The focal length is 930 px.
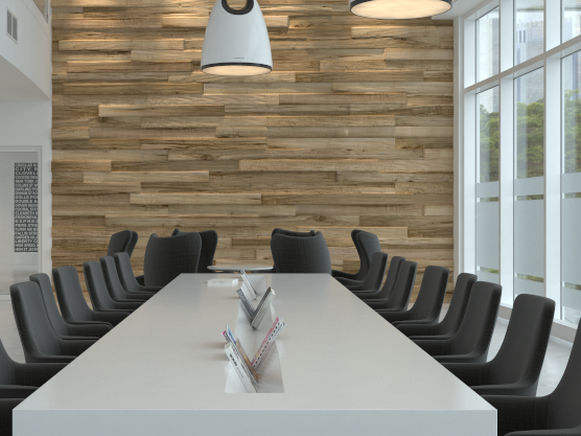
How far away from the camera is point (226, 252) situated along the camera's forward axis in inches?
557

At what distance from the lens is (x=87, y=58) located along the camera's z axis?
46.3 feet

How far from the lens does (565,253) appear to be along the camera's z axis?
10566mm

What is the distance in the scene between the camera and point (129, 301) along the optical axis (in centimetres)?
773

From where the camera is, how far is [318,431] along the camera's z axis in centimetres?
287

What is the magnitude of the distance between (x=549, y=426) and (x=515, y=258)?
29.0ft

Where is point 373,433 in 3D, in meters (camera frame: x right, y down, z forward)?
(0.26, 0.67, 2.88)

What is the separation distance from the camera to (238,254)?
14.1 meters

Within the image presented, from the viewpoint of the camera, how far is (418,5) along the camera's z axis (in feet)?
25.6

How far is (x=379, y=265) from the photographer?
29.0 feet

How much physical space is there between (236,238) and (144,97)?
2584 mm

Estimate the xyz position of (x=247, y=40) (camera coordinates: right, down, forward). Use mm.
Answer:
(-512, -2089, 10875)

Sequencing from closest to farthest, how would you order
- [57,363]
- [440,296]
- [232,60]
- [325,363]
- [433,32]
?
[325,363]
[57,363]
[440,296]
[232,60]
[433,32]

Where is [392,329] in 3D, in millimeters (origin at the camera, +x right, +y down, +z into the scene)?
(530, 583, 4867)

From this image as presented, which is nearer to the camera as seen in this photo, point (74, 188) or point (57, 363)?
point (57, 363)

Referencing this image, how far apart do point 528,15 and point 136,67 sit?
5.83 m

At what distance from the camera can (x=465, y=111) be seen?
1382cm

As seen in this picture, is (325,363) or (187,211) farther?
(187,211)

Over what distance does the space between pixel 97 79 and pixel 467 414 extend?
1208cm

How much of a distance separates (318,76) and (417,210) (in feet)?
8.29

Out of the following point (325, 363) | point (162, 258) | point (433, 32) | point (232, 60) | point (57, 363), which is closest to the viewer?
point (325, 363)

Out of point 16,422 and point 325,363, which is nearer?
point 16,422

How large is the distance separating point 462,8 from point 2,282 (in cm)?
807
